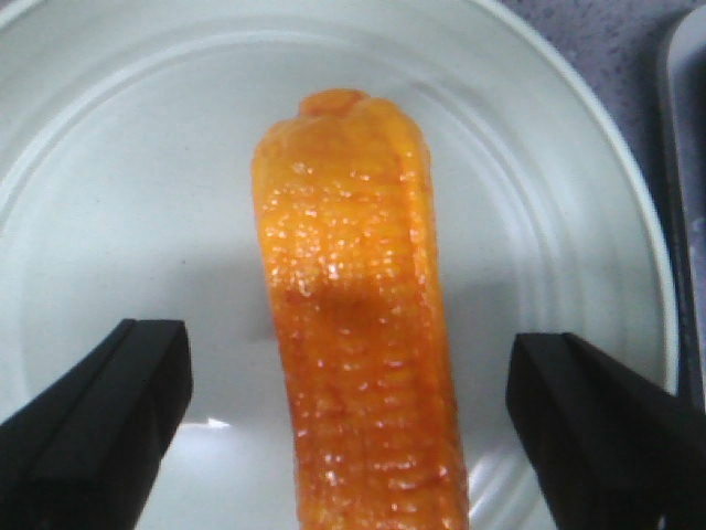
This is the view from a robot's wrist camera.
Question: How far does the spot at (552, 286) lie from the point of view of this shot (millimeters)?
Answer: From the viewpoint of this photo, the spot at (552, 286) is 158 mm away.

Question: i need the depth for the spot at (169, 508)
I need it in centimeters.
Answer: From where the picture was taken, the spot at (169, 508) is about 14.8 cm away.

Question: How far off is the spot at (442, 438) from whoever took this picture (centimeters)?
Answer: In this image, the depth of the spot at (442, 438) is roughly 11.8 cm.

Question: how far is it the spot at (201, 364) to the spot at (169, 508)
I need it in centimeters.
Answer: From the spot at (201, 364) to the spot at (169, 508) it is 3.9 cm.

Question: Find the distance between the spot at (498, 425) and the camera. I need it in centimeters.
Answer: The spot at (498, 425) lies at roughly 15.5 cm from the camera.

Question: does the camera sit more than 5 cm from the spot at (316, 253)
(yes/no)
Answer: yes

